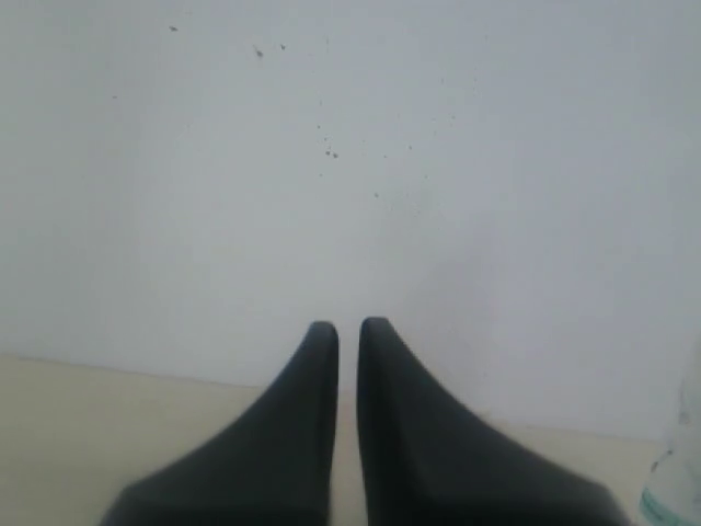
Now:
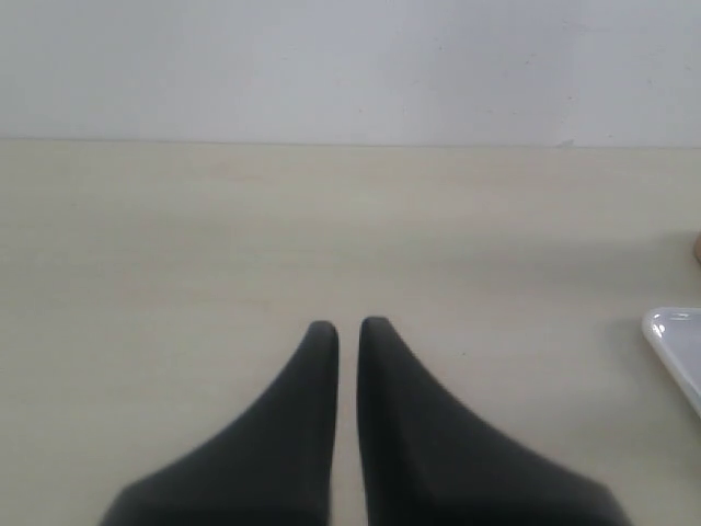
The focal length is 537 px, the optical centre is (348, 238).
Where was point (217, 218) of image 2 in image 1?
[135, 470]
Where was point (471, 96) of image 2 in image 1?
hidden
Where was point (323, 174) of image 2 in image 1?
hidden
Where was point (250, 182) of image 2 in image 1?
[177, 426]
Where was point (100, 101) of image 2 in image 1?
[47, 322]
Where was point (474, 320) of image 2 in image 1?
out of view
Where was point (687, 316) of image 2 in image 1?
out of view
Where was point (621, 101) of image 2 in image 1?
[527, 381]
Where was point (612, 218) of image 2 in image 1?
hidden
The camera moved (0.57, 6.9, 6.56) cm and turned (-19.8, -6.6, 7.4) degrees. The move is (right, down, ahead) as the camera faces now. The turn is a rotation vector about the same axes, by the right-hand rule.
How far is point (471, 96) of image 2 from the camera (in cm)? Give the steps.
Match in image 1: hidden, so can't triangulate
Depth ≈ 66.9 cm
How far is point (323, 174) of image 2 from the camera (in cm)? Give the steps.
Match in image 1: hidden, so can't triangulate
Depth ≈ 62.1 cm
